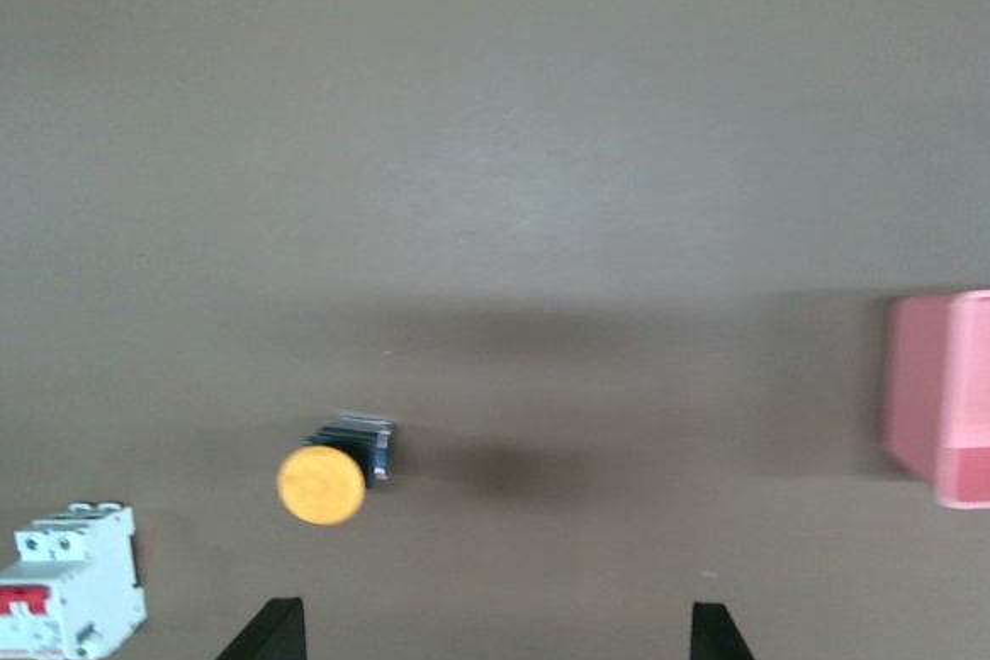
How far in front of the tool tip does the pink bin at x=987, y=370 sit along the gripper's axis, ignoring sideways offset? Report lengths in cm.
About 22.4 centimetres, forward only.
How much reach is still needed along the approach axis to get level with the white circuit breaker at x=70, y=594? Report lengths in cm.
17.0 centimetres more.
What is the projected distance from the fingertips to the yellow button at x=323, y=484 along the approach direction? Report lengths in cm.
I'd say 14.6 centimetres.
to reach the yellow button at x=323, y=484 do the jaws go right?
No.
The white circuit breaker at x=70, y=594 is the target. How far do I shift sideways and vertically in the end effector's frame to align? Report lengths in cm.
Move the gripper 23.6 centimetres left and 7.1 centimetres down.
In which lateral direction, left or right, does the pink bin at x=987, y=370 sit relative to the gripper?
That's right.
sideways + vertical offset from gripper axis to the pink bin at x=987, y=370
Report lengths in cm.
Aligning the claw with the pink bin at x=987, y=370 in gripper coordinates takes 27.3 centimetres right and 4.0 centimetres up.
